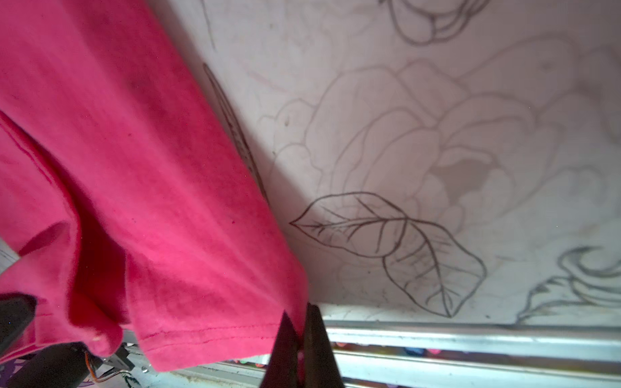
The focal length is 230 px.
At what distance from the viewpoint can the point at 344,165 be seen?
69mm

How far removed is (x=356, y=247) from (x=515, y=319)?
0.06 meters

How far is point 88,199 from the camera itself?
102 mm

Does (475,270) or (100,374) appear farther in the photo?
(100,374)

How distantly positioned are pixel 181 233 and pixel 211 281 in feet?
0.09

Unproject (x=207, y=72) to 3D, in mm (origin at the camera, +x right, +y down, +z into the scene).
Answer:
(-32, -35, 68)

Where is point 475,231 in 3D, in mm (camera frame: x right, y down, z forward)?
(48, 10, 67)

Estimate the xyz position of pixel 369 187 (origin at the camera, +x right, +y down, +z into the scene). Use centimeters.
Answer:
(1.8, -0.2, 7.0)

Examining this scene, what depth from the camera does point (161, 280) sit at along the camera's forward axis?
114mm

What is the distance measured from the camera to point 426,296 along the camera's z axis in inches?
3.32

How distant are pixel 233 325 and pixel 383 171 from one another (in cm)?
10.1

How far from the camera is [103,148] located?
82mm

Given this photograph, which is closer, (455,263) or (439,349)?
(455,263)

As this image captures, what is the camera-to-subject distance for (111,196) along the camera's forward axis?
0.09 m

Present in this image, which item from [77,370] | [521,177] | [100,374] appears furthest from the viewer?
[100,374]

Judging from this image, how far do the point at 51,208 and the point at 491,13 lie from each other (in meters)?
0.20

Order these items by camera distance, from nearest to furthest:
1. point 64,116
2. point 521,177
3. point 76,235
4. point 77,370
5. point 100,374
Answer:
point 521,177
point 64,116
point 76,235
point 77,370
point 100,374

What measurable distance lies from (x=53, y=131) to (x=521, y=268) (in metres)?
0.17

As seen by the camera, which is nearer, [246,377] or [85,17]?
[85,17]

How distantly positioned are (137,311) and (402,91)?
6.27 inches

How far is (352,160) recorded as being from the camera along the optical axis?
0.223ft

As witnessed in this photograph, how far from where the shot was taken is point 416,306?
89 mm

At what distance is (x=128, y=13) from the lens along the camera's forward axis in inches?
2.42
